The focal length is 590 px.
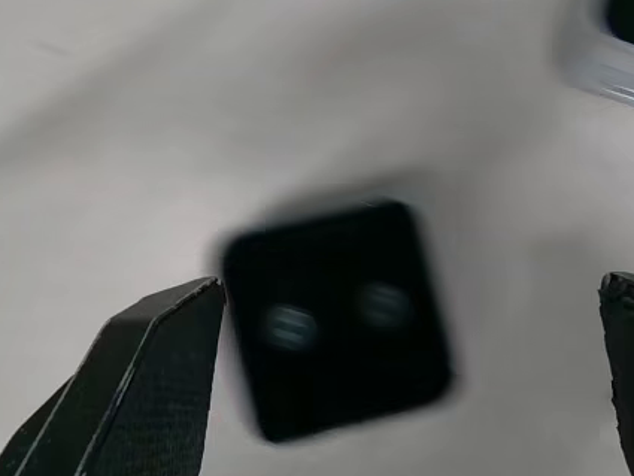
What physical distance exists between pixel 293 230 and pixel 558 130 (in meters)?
0.073

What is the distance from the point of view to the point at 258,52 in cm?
14.8

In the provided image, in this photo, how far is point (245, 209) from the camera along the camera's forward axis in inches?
5.55

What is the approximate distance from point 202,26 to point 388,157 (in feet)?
0.185

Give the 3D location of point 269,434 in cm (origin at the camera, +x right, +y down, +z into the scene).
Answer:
(-0.9, 3.7, 11.0)

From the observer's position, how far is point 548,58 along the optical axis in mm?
148

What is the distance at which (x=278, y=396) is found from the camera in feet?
0.368

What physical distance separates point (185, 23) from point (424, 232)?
7.8cm

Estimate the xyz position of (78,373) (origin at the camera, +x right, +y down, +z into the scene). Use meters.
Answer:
(-0.027, 0.015, 0.068)

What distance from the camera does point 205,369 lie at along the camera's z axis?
9.3 cm

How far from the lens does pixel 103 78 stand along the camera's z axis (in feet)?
0.481

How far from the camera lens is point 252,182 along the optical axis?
14.2 centimetres

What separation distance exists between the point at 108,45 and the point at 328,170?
62mm

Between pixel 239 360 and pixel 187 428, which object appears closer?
pixel 187 428

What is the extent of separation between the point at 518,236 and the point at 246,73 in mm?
76

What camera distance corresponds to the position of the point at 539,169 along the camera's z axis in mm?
141

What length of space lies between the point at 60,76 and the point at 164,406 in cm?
10.3

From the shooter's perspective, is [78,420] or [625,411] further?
[625,411]

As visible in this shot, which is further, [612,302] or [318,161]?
[318,161]

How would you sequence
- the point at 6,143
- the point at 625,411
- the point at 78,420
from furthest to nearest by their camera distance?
the point at 6,143
the point at 625,411
the point at 78,420

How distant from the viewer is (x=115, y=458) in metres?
0.063

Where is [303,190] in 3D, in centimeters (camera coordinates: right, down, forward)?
(-0.3, -1.1, 14.2)

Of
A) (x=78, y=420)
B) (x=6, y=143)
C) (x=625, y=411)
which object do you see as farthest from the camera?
(x=6, y=143)
